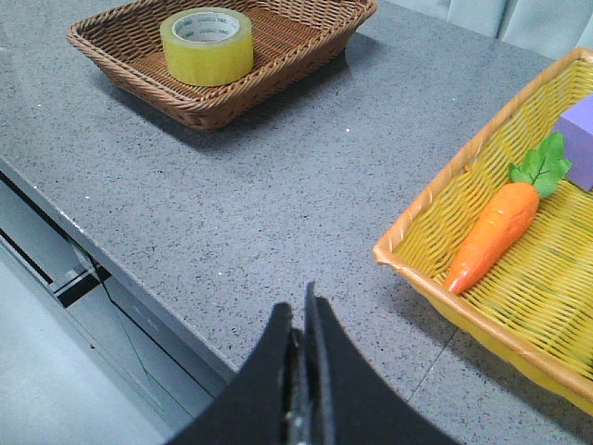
Estimate depth: pixel <302, 241>. -> 415 millimetres.
Distance of pixel <62, 317> from the lens? -> 1279 millimetres.
Any idea how far pixel <369, 169> is from pixel <452, 363>? -> 219 millimetres.
